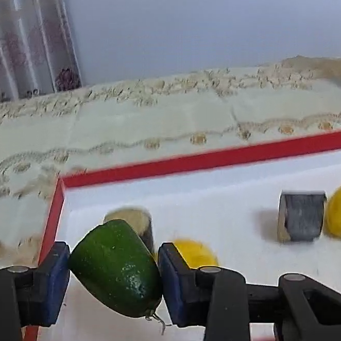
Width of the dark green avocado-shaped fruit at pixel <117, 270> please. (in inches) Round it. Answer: 1 inch
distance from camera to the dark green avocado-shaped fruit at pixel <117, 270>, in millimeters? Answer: 129 millimeters
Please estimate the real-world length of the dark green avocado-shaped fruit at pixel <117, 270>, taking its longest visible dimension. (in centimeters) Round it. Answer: 4 centimeters
